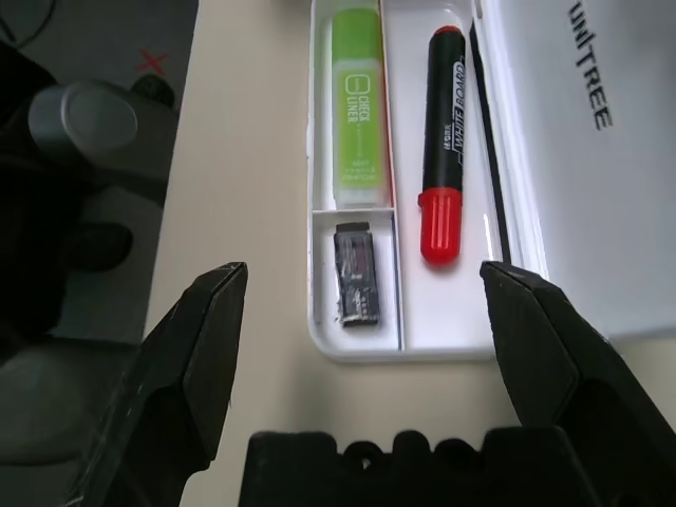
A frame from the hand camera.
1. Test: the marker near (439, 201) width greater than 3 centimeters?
no
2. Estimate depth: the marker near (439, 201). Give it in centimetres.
17.7 centimeters
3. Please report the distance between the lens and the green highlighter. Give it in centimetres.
19.8 centimeters
